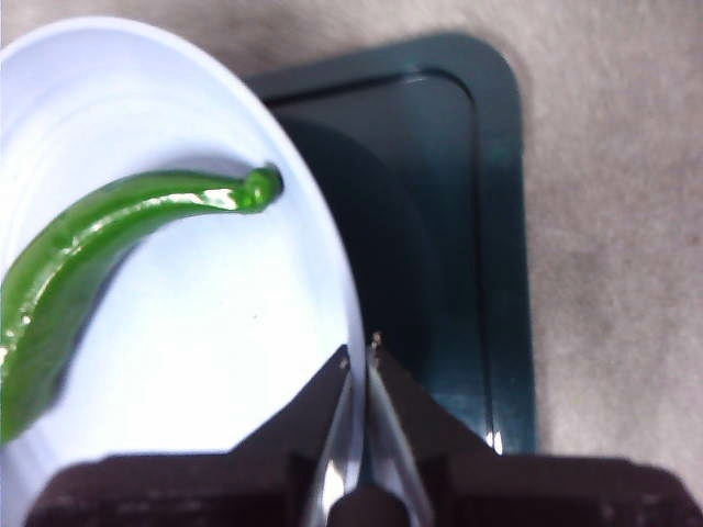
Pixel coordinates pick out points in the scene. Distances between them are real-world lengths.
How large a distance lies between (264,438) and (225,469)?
0.029 meters

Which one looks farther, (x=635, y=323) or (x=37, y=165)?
(x=37, y=165)

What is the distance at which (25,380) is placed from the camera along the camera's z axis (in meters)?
0.180

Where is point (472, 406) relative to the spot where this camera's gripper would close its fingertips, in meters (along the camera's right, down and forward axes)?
(0.033, 0.014, 0.025)

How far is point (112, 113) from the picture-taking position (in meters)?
0.167

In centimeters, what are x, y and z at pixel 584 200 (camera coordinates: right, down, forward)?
(6.3, -1.7, 14.0)

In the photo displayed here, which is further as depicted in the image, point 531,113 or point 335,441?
point 531,113

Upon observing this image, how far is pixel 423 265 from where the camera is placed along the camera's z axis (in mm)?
154

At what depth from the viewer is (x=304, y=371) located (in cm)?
15.6

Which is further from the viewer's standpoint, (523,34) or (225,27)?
(225,27)

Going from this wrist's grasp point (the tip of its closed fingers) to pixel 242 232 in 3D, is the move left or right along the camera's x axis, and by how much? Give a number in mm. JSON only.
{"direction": "left", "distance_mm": 39}

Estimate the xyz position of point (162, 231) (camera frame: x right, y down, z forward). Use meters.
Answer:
(-0.070, -0.011, 0.175)

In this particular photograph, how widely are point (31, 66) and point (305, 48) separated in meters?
0.087

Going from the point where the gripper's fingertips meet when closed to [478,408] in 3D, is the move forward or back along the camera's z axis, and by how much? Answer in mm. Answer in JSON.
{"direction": "forward", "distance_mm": 24}

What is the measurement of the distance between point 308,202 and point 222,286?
6.0 cm

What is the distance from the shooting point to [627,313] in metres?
0.136

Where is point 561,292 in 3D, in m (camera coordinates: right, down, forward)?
(0.058, 0.009, 0.142)

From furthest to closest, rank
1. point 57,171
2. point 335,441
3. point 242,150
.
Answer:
point 57,171 → point 242,150 → point 335,441

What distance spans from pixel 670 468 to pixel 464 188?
0.095 meters

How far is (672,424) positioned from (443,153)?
98 millimetres

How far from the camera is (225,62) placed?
18.5 centimetres

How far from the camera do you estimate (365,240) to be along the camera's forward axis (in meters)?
0.162

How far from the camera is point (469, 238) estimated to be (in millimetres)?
149

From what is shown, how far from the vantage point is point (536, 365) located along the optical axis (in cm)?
14.4

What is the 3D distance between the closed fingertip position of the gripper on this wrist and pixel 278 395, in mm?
49

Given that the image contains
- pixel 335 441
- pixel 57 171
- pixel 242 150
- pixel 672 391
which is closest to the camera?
pixel 335 441

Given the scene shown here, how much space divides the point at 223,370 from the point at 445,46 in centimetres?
12.7
